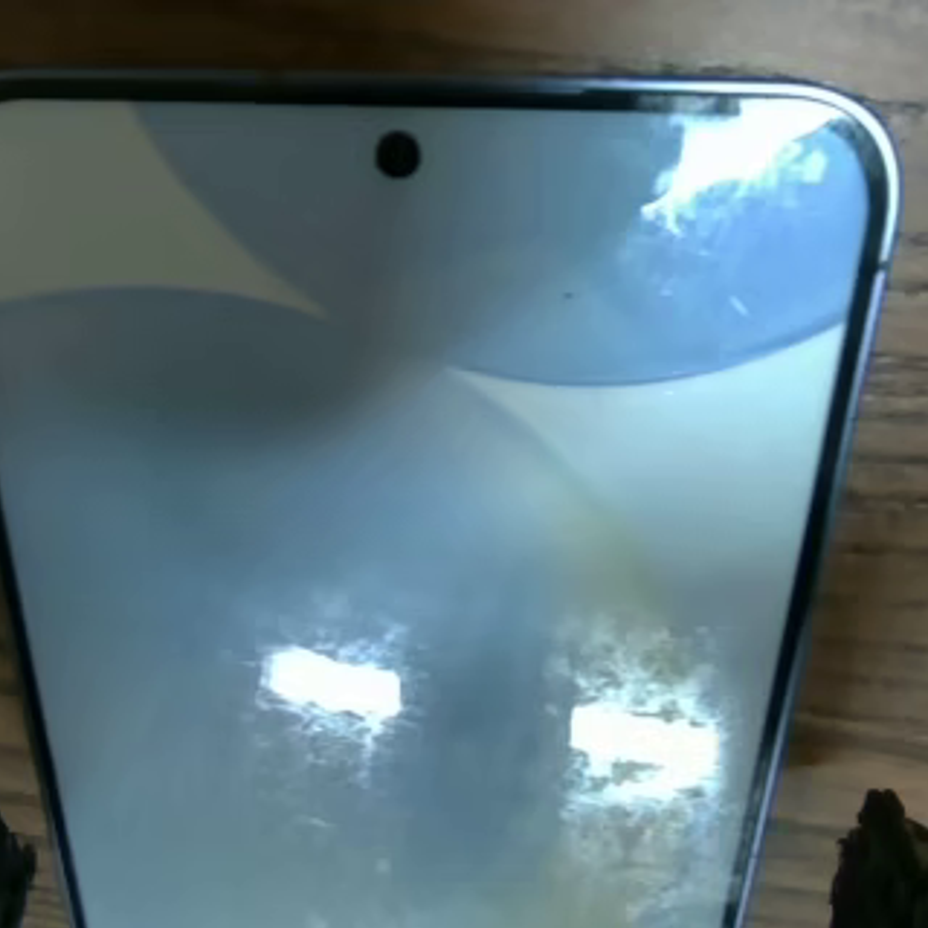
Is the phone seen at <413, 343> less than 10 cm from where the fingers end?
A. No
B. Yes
B
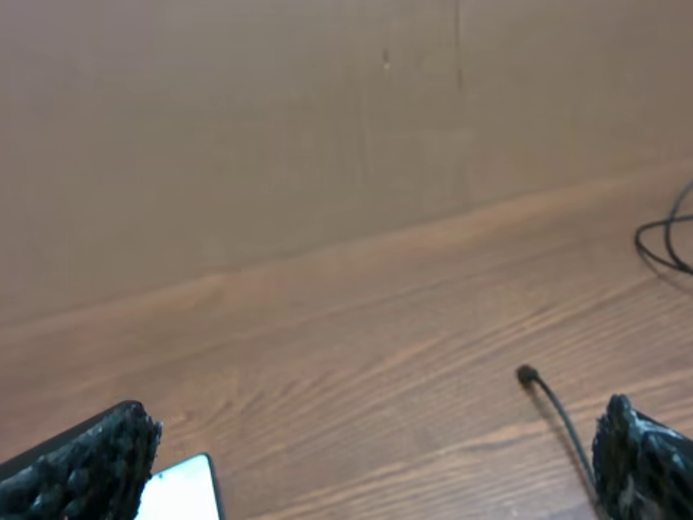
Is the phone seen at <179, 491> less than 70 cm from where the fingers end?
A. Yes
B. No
A
